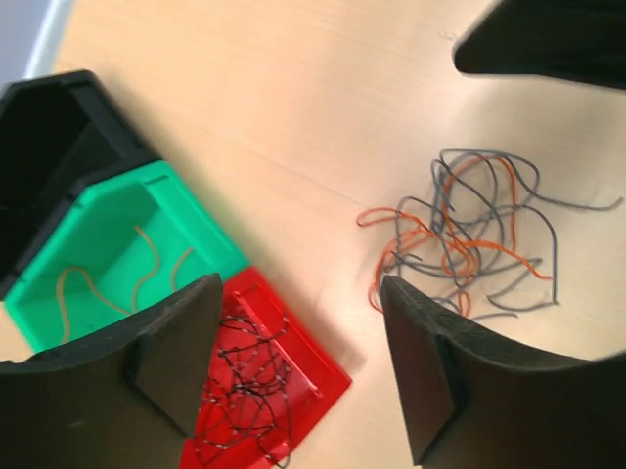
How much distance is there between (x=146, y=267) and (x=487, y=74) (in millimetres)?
332

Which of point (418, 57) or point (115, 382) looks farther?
point (418, 57)

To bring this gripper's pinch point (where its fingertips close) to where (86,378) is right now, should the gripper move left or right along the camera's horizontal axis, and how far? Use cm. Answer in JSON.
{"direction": "left", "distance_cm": 3.3}

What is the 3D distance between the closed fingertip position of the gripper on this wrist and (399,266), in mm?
163

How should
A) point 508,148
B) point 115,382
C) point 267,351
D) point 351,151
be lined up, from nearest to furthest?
point 115,382
point 508,148
point 351,151
point 267,351

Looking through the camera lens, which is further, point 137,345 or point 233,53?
point 233,53

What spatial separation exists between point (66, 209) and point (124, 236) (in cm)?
6.6

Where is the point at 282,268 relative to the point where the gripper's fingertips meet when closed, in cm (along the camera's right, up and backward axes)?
(-2.3, -0.8, -17.7)

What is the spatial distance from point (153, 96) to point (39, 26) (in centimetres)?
17.3

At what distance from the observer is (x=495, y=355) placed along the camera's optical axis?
0.07 m

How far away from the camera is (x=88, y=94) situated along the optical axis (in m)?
0.34

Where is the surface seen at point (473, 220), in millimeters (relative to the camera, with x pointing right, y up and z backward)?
(115, 14, -279)

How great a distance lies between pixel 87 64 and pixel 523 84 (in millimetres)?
400

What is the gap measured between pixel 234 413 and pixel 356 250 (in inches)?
7.07

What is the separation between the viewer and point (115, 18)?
36.9 cm

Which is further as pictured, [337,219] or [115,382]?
[337,219]

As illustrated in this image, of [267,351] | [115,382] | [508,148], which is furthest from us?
[267,351]

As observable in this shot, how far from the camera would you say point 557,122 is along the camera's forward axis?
26.0 cm

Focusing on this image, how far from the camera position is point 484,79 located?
0.27 meters

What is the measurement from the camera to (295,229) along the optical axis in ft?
1.05

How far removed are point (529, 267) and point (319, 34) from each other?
240 mm

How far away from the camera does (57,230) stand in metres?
0.30

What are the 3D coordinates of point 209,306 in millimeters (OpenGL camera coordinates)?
(-38, -24, -135)

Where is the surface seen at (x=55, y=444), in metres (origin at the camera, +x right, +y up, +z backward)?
(-0.042, -0.033, -0.060)

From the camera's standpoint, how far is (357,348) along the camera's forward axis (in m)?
0.31

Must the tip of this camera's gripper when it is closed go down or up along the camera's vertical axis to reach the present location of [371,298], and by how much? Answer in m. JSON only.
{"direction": "down", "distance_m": 0.030}

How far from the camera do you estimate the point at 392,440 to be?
30.4 cm
